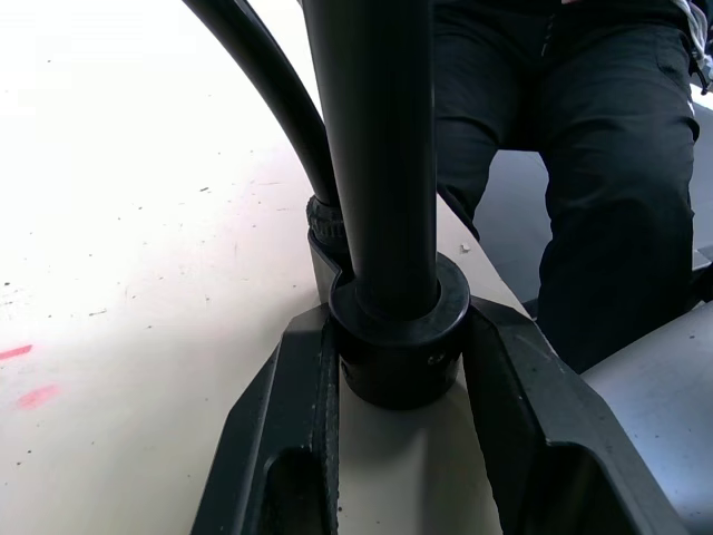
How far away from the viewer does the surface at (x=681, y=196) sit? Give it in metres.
~0.471 metres
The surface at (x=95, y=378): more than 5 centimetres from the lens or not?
yes
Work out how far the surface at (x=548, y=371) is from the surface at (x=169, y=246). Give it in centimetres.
~11.1 centimetres
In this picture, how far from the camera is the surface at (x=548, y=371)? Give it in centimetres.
~6.7 centimetres
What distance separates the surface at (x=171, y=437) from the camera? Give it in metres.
~0.093 metres
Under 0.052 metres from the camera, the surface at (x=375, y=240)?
no
